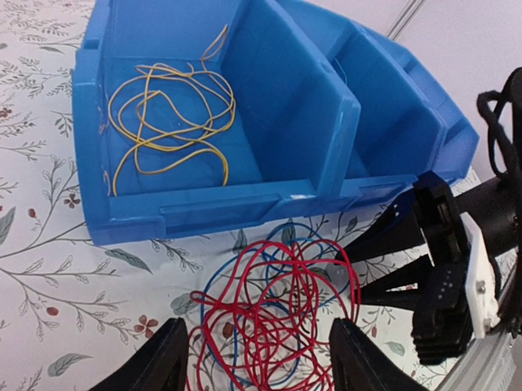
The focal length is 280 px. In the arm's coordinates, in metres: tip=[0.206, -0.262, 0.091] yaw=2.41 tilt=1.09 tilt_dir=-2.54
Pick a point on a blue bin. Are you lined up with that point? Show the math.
Blue bin: pixel (287, 147)
Where the gripper would land if lowered straight down: (214, 340)
Gap right in the picture ≈ 0.038 m
Gap up in the picture ≈ 0.135 m
Picture right, in the arm's axes = (cos(yaw), sin(yaw)) = (cos(2.41), sin(2.41)) = (-0.744, 0.668)
Picture up, in the arm's axes = (-sin(yaw), cos(yaw)) = (-0.668, -0.744)
Move = gap right × picture right + gap up × picture up = 0.038 × (-0.744, 0.668) + 0.135 × (-0.668, -0.744) = (-0.118, -0.075) m
Target = tip + move = (0.206, -0.262) + (-0.118, -0.075) = (0.088, -0.337) m
Distance to move = √((-0.118)² + (-0.075)²) = 0.140 m
Lined up (within 0.02 m)? 0.140 ≥ 0.02, so no
